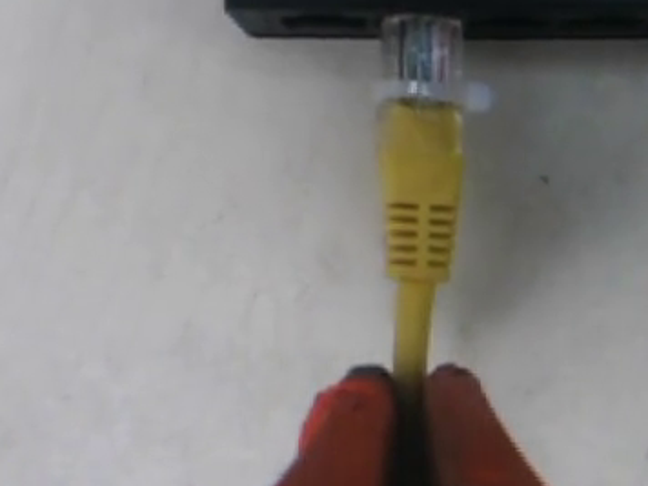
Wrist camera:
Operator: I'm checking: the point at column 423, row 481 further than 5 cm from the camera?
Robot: Yes.
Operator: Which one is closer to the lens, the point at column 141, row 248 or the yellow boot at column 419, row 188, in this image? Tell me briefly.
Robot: The yellow boot at column 419, row 188, it seems.
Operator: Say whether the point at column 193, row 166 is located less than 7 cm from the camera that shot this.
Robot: No.
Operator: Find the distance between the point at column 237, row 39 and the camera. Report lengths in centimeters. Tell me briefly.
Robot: It's roughly 14.6 cm from the lens.
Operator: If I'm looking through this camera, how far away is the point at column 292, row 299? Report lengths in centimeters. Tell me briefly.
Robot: The point at column 292, row 299 sits about 14.8 cm away.
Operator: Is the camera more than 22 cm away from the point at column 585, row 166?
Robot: No.
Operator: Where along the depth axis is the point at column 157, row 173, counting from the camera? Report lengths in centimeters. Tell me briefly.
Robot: It's 14.8 cm away.
